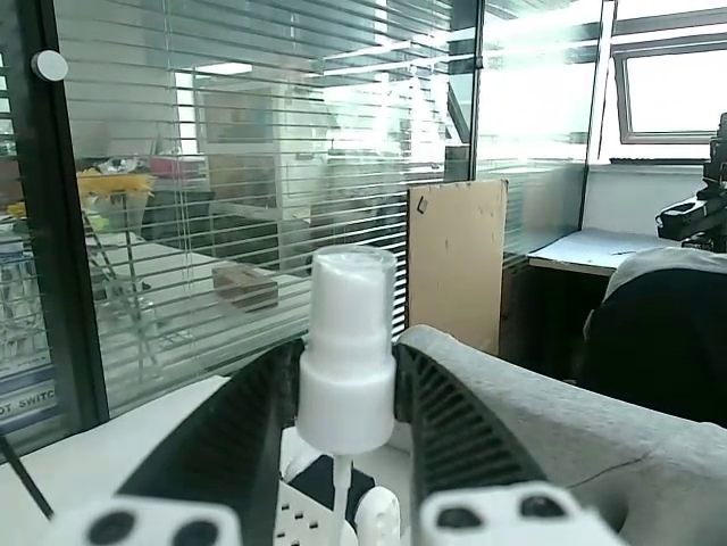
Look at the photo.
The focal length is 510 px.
Operator: Checking: how far is the point at [611, 90] from my camera right now?
1: 5.033 meters
2: 1.824 meters
3: 3.030 meters
Robot: 2
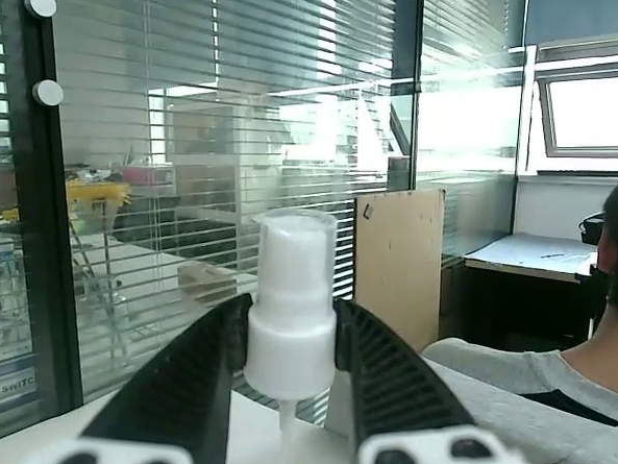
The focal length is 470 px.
Operator: Checking: how far is the point at [434, 381] from my camera right now?
1: 0.097 meters
2: 0.048 meters
Robot: 1
